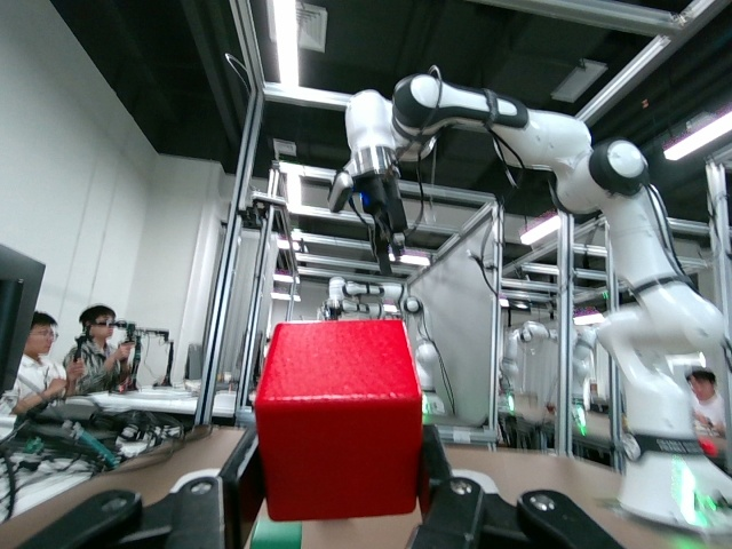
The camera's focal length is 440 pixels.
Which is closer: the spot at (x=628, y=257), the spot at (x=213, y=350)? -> The spot at (x=628, y=257).
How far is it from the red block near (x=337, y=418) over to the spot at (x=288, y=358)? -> 2.7 centimeters.
